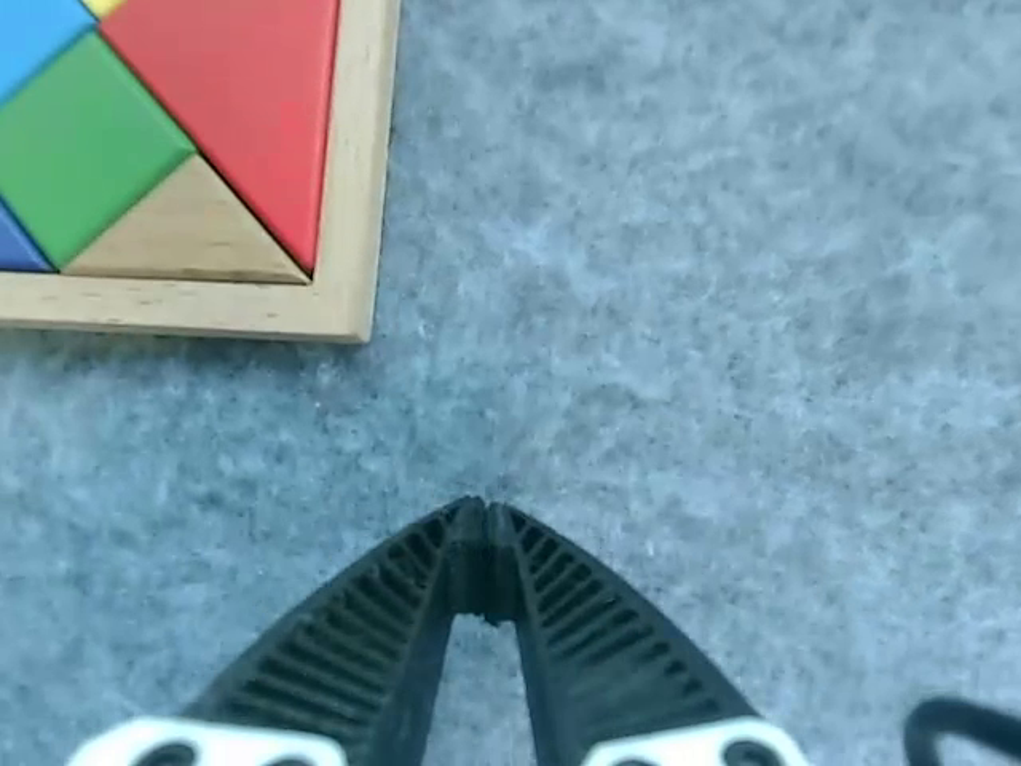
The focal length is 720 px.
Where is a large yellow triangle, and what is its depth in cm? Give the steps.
Location: (189, 230)
Opposite edges: (185, 278), (190, 158)
Apparent size = sqrt((190 - 185)^2 + (278 - 158)^2) = 120 px
Real size ≈ 2.3 cm
Depth = focal length * real size / apparent size = 720 * 2.3 / 120 = 13.8 cm
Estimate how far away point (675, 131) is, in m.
0.142
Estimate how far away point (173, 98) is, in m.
0.138
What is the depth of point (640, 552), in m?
0.131
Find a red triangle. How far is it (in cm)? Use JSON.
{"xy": [240, 67], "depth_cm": 13.8}
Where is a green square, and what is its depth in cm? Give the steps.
Location: (90, 142)
Opposite edges: (9, 207), (144, 89)
Apparent size = sqrt((144 - 9)^2 + (207 - 89)^2) = 179 px
Real size ≈ 3.4 cm
Depth = focal length * real size / apparent size = 720 * 3.4 / 179 = 13.7 cm
